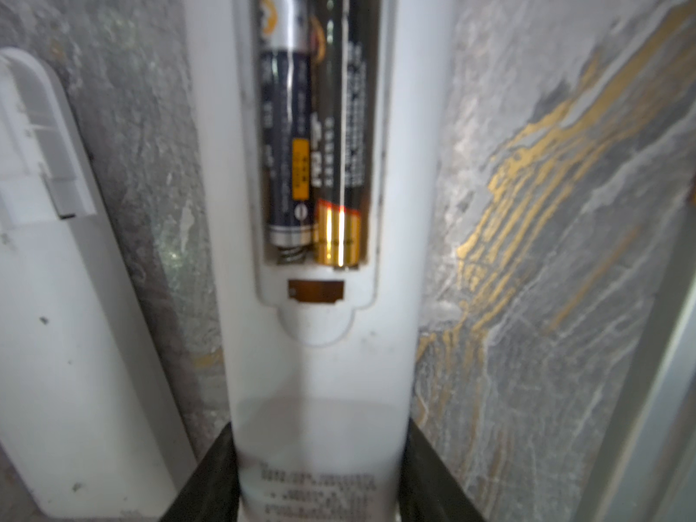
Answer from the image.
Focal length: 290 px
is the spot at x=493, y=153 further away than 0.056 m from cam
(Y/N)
Y
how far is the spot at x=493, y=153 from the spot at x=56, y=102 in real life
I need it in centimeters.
approx. 10.4 cm
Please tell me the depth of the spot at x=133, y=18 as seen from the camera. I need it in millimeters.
approx. 63 mm
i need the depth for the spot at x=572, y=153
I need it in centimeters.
approx. 7.4 cm
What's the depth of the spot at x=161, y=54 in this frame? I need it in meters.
approx. 0.065 m
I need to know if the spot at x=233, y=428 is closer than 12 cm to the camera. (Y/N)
Y
